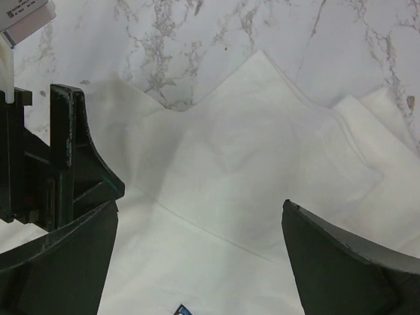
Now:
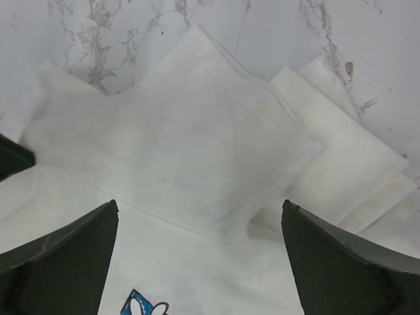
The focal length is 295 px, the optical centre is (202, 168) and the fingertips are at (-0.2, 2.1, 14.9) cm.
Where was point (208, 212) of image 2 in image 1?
[269, 234]
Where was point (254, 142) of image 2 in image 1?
[314, 167]
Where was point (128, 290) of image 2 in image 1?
[175, 305]
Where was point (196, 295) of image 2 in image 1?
[245, 314]
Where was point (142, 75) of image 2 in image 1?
[204, 90]
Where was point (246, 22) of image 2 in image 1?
[310, 47]
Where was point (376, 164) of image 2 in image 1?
out of view
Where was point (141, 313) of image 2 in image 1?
out of view
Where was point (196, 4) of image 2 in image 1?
[262, 24]
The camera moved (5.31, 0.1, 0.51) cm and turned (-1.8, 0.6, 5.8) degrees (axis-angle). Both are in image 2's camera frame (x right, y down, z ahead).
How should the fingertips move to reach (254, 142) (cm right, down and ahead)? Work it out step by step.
Match in image 1: (314, 167)
Lens distortion: small
Without the rotation = (314, 167) rotated by (1.8, -0.6, -5.8) degrees = (309, 147)
Disparity in x = 309 − 254 = 55 px
Pixels from centre = 309 − 202 = 107 px
Depth = (focal length × move right − pixels from centre × move ahead) / disparity = (295 × 5.31 − 107 × 0.51) / 55 = (1566.45 − 54.57) / 55 = 1511.88 / 55 = 27.5 cm
Right of the camera = (x − centre x) × depth / focal length = (254 − 202) × 27.5 / 295 = 4.8 cm
Down from the camera = (y − centre y) × depth / focal length = (142 − 168) × 27.5 / 295 = -2.4 cm
Offset = (right, down, depth) − fingertips = (4.8, -2.4, 27.5) − (-0.2, 2.1, 14.9) = (5.0, -4.5, 12.6) cm
Is that point where the fingertips would close? no
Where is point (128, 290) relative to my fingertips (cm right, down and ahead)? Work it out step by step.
Match in image 1: (175, 305)
Lens distortion: small
Without the rotation = (175, 305) rotated by (1.8, -0.6, -5.8) degrees = (186, 296)
Disparity in x = 186 − 128 = 58 px
Pixels from centre = 186 − 202 = -16 px
Depth = (focal length × move right − pixels from centre × move ahead) / disparity = (295 × 5.31 − (-16) × 0.51) / 58 = (1566.45 − (-8.16)) / 58 = 1574.61 / 58 = 27.1 cm
Right of the camera = (x − centre x) × depth / focal length = (128 − 202) × 27.1 / 295 = -6.8 cm
Down from the camera = (y − centre y) × depth / focal length = (290 − 168) × 27.1 / 295 = 11.2 cm
Offset = (right, down, depth) − fingertips = (-6.8, 11.2, 27.1) − (-0.2, 2.1, 14.9) = (-6.6, 9.1, 12.2) cm
Is that point where the fingertips would close? no
